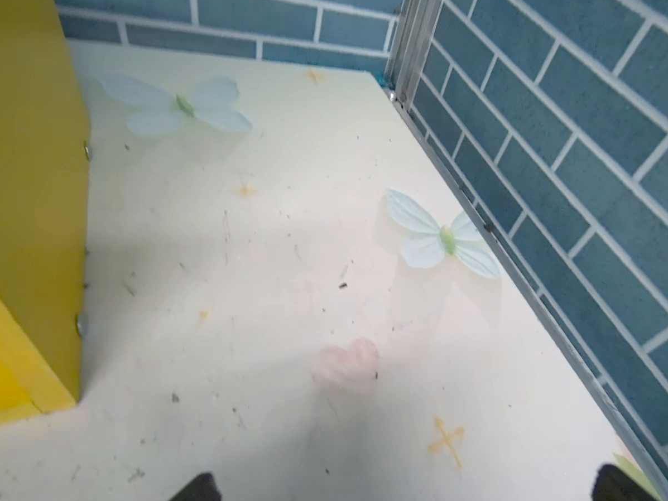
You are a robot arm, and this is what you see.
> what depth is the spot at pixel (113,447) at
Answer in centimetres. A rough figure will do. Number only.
18
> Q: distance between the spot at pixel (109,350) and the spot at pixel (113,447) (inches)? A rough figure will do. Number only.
2
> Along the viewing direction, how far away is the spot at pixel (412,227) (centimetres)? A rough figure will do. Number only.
31
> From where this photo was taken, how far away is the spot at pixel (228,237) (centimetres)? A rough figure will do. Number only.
27
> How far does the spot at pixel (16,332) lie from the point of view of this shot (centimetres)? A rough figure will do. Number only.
14
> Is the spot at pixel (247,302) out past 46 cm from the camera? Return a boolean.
False
